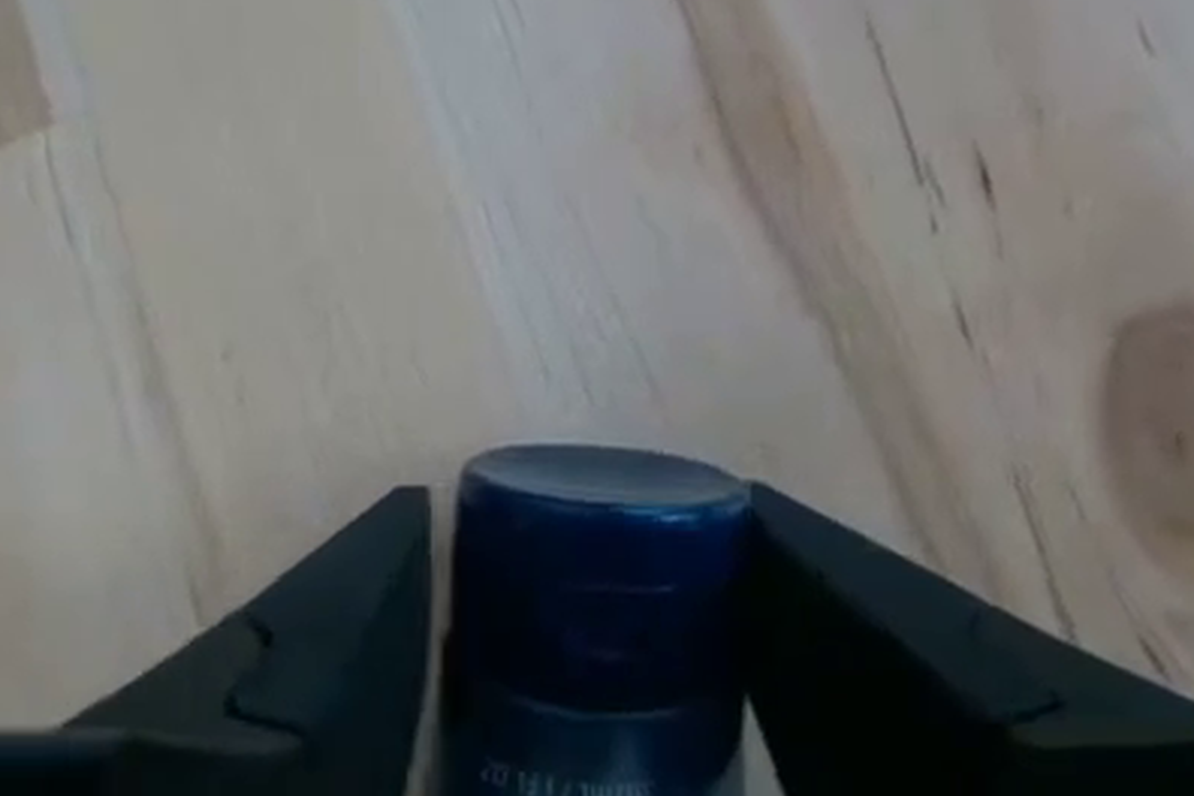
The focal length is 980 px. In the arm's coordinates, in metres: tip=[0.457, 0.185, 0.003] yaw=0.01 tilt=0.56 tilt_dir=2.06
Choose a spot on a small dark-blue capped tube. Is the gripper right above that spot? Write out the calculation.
Small dark-blue capped tube: at (592, 622)
Going straight down, the gripper lands at: (594, 515)
Gap right in the image ≈ 0.003 m
Gap up in the image ≈ -0.009 m
Image right, in the arm's axes = (cos(yaw), sin(yaw)) = (cos(0.01), sin(0.01)) = (1.000, 0.010)
Image up, in the arm's axes = (-sin(yaw), cos(yaw)) = (-0.010, 1.000)
Move = gap right × image right + gap up × image up = 0.003 × (1.000, 0.010) + (-0.009) × (-0.010, 1.000) = (0.003, -0.009) m
Target = tip + move = (0.457, 0.185) + (0.003, -0.009) = (0.460, 0.176) m
Length of the move = √(0.003² + (-0.009)²) = 0.009 m
Lined up (within 0.02 m)? 0.009 < 0.02, so yes
